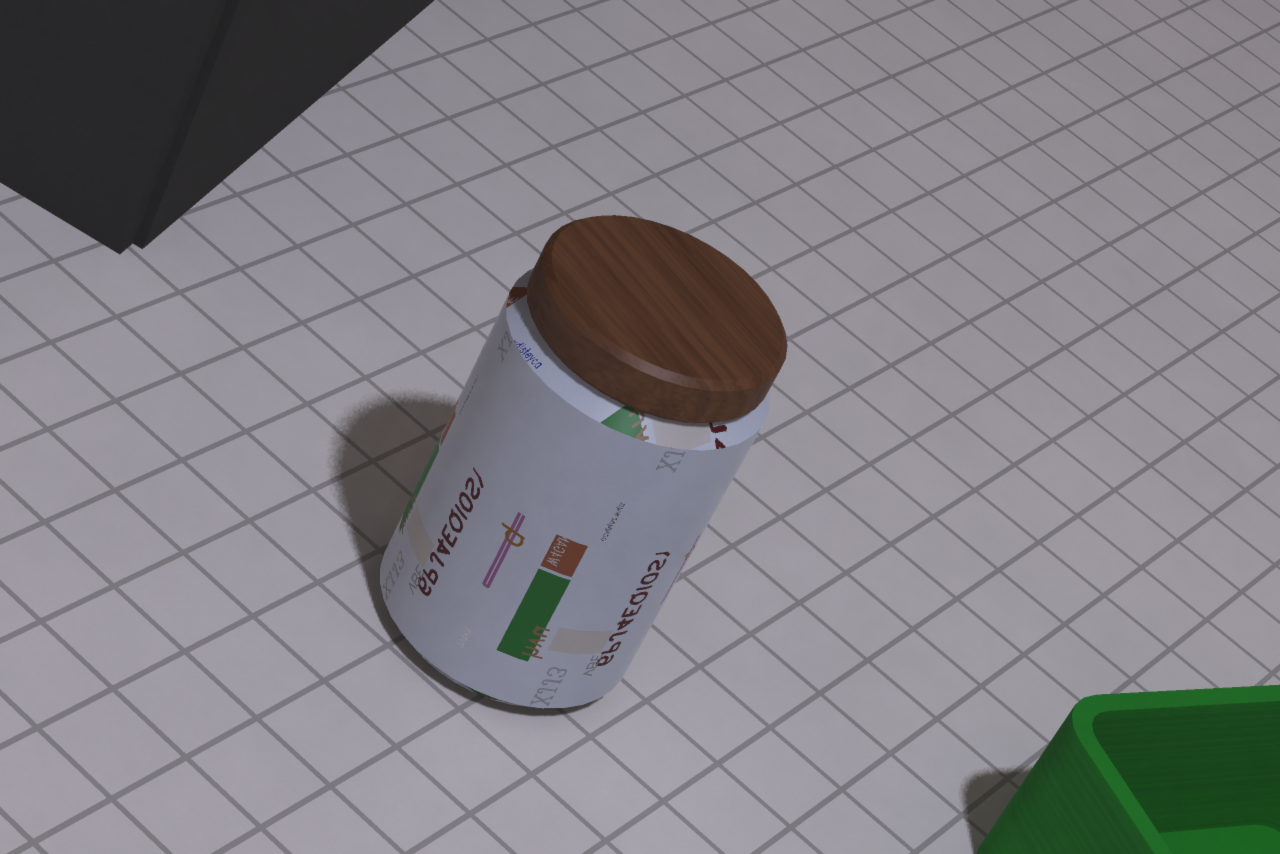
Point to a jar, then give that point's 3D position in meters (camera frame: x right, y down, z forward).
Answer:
(582, 461), at (-0.015, 0.009, 0.836)

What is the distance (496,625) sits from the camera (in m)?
0.871

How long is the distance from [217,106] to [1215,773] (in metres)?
0.361

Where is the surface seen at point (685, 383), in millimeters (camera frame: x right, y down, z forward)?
(12, -11, 824)

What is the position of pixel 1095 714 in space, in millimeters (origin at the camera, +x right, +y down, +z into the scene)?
(127, 80, 895)

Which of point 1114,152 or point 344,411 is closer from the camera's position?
point 344,411

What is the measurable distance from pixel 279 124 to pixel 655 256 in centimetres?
24.0

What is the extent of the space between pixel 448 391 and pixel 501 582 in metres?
0.143

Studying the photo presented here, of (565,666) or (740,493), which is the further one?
(740,493)

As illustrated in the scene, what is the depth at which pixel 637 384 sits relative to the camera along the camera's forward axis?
0.823 meters

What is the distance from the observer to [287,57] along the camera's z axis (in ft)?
3.349

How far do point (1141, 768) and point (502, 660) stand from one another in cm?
19.4

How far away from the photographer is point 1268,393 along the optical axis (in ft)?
3.930

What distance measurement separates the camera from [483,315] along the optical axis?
1033 millimetres

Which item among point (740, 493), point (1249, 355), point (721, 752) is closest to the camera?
point (721, 752)

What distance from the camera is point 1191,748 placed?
36.80 inches

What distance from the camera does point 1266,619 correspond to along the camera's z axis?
1081 mm

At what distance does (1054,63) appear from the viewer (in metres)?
1.336
